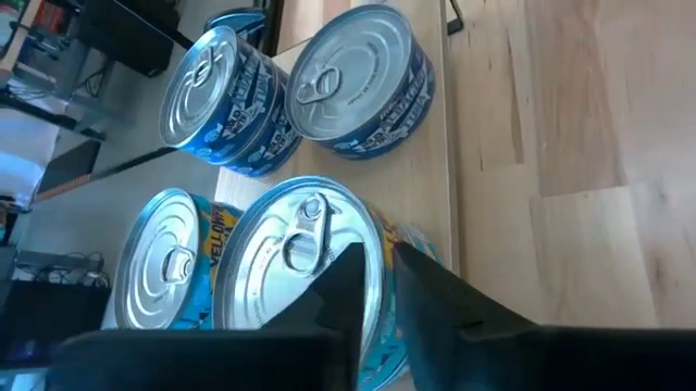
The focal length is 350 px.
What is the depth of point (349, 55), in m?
0.200
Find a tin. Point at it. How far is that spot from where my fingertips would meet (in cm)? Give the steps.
Where the fingertips would meet: pixel (382, 260), depth ≈ 11.0 cm
Tin: pixel (361, 85), depth ≈ 18.7 cm
Ahead = object depth - fingertip depth = 18.7 - 11.0 = 7.7 cm
Right of the fingertips ≈ -0.4 cm
Down from the fingertips ≈ -7.9 cm
Distance = √(ahead² + right² + down²) = √(7.7² + (-0.4)² + (-7.9)²) = 11.0 cm
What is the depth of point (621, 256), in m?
0.165
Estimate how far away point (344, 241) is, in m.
0.123
